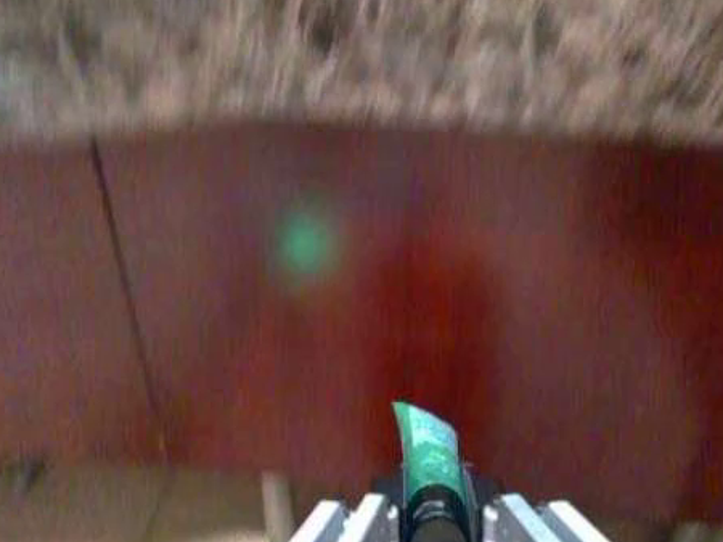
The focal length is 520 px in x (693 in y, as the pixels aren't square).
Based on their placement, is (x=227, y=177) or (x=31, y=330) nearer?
(x=227, y=177)

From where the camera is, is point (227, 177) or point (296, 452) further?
point (296, 452)

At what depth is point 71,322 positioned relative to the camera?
64.3cm

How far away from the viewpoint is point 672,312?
0.512 m

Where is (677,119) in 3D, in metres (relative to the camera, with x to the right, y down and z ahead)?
(0.264, -0.095, 0.421)

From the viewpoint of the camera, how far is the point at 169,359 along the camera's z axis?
2.103ft

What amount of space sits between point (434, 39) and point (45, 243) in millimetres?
453

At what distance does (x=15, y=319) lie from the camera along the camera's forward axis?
0.652 m

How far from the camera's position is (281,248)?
0.554m

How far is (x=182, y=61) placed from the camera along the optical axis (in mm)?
445

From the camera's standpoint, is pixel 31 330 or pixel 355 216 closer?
pixel 355 216

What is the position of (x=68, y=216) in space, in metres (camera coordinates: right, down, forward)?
(-0.306, -0.042, 0.580)

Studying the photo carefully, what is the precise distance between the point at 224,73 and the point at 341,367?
270 mm

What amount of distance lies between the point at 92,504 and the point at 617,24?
916 millimetres

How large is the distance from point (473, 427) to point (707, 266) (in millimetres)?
279

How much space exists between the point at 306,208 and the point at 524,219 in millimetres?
215

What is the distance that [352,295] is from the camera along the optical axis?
56.1cm

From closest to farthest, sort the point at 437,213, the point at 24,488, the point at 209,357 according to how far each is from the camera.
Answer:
1. the point at 437,213
2. the point at 209,357
3. the point at 24,488

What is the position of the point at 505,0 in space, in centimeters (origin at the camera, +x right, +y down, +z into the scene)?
(11.3, -15.7, 41.0)

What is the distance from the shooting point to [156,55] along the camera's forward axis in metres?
0.438

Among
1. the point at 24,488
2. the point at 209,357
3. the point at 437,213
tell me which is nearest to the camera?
the point at 437,213

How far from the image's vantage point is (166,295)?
0.606 meters

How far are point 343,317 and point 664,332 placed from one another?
1.124 feet
